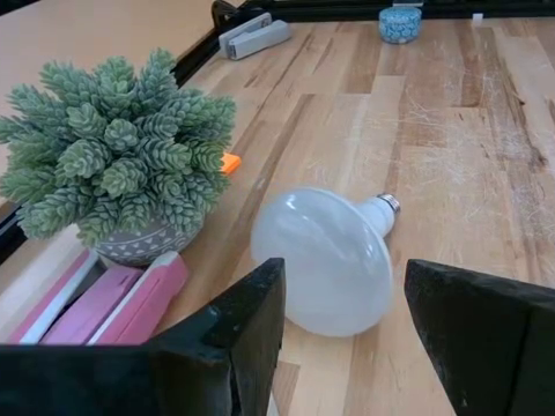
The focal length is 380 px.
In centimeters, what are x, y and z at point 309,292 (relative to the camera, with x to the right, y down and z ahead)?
(1.7, 4.4, 19.4)

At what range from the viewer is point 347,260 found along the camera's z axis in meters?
0.186

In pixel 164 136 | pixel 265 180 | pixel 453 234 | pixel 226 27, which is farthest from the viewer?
pixel 226 27

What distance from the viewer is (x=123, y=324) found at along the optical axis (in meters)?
0.219

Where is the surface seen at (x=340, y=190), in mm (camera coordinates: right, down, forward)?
(57, -16, 333)

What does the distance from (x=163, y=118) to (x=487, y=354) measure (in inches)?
8.32

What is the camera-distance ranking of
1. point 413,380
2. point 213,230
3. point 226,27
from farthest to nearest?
point 226,27 > point 213,230 > point 413,380

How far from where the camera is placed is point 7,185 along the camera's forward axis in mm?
225

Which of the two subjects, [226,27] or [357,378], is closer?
[357,378]

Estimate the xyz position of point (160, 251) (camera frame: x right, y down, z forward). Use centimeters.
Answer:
(-8.0, 3.0, 26.1)

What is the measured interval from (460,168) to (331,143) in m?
0.129

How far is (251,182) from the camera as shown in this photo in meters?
0.359

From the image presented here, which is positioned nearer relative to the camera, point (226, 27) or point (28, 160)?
point (28, 160)

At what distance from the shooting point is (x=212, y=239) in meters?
0.308

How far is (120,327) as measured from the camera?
0.713 ft

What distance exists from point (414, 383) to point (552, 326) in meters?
0.175

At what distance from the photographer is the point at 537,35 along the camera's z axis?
0.532m

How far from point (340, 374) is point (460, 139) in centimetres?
27.1

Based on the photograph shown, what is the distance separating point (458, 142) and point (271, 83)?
26.6 centimetres

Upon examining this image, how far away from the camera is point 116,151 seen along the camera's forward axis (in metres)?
0.221

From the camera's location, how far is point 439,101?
1.402 ft

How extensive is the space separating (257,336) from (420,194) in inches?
10.92

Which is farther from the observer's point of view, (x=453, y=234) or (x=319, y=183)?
(x=319, y=183)
